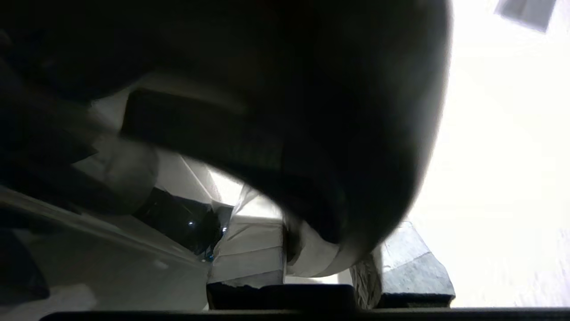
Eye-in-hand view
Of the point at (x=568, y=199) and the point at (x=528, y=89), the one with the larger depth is the point at (x=528, y=89).
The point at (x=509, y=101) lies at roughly 304 millimetres from the camera.
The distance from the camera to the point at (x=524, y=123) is 292 millimetres.
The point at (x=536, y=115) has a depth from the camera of 293 millimetres.
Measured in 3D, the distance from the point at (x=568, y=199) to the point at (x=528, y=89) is 124 millimetres.
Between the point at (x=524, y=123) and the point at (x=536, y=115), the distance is 16 millimetres.
